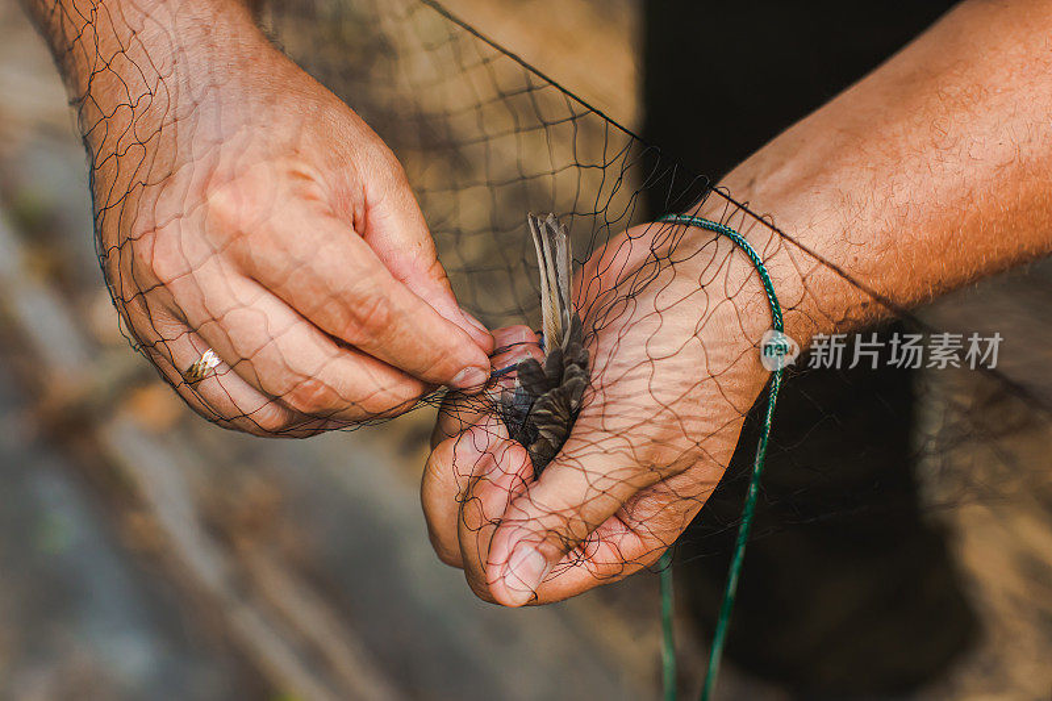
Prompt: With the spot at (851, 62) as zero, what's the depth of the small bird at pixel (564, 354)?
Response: Looks like -13.0 cm.

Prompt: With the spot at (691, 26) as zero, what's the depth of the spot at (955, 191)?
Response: Looks like -19.1 cm.

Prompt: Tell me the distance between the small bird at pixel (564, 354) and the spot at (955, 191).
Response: They're about 14.9 cm apart.

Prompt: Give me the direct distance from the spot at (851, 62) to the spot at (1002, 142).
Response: 16.0 cm or so.

